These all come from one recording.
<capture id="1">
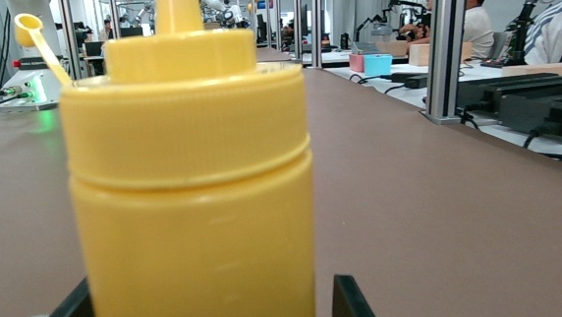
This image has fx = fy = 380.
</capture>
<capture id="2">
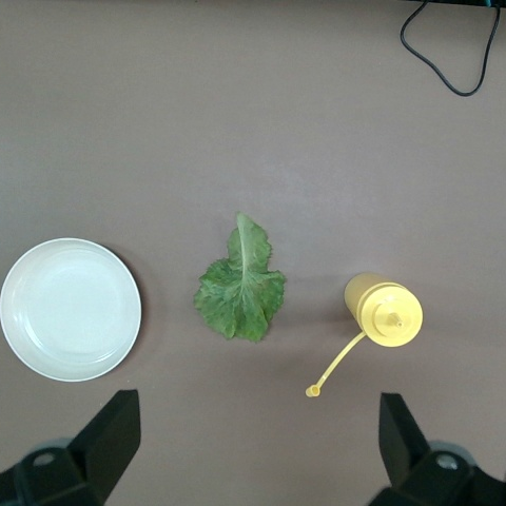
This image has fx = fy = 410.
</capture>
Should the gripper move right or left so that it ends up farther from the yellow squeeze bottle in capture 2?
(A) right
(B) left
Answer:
(B) left
